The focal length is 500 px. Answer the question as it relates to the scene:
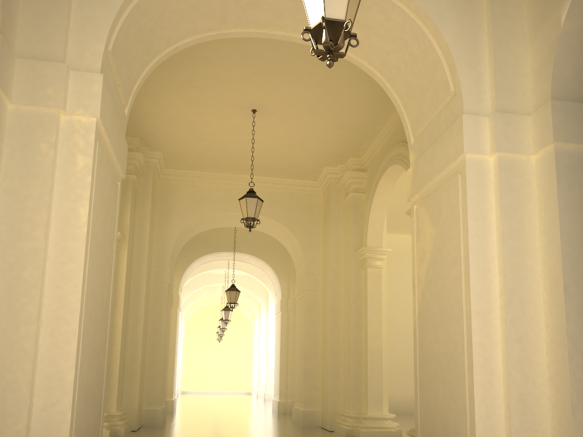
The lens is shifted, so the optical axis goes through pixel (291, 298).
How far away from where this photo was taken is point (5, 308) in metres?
4.06

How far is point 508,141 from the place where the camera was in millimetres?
5048

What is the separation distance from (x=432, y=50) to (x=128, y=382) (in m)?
9.14

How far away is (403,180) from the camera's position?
13745 mm

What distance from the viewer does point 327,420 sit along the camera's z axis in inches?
482

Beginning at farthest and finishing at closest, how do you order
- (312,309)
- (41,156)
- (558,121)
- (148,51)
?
(312,309)
(148,51)
(558,121)
(41,156)

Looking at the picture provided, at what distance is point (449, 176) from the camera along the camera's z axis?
17.8 feet

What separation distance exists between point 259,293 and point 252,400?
5.71 m

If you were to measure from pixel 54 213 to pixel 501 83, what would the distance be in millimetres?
4572

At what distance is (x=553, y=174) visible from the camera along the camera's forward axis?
15.8 feet

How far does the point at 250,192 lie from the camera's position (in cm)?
975

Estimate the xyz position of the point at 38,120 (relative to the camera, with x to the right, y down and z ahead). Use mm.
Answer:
(-2201, -1546, 4336)

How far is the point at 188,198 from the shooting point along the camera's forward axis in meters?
13.2

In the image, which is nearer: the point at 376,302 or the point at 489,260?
the point at 489,260

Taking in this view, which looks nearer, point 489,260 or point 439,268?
point 489,260

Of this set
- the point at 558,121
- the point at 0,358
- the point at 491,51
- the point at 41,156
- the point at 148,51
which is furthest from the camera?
the point at 148,51

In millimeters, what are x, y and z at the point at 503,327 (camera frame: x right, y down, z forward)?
(2050, 286, 4833)

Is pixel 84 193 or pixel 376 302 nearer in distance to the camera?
pixel 84 193

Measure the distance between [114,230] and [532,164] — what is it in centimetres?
452

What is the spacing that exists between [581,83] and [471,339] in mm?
2789

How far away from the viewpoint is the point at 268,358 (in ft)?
86.9

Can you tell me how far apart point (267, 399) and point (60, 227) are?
2258 cm

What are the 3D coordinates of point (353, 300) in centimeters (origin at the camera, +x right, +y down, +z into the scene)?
(145, 6, 1172)
